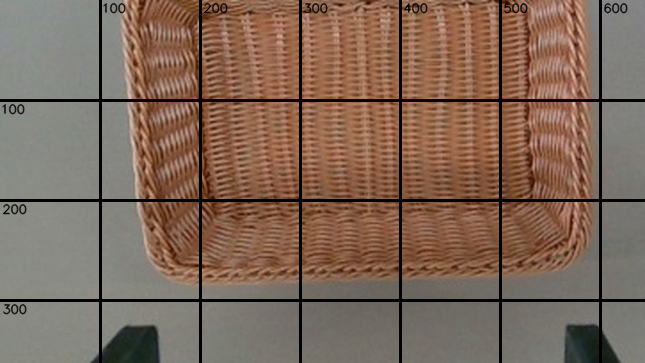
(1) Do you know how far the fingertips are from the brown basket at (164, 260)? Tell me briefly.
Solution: Estimated at 41.0 cm.
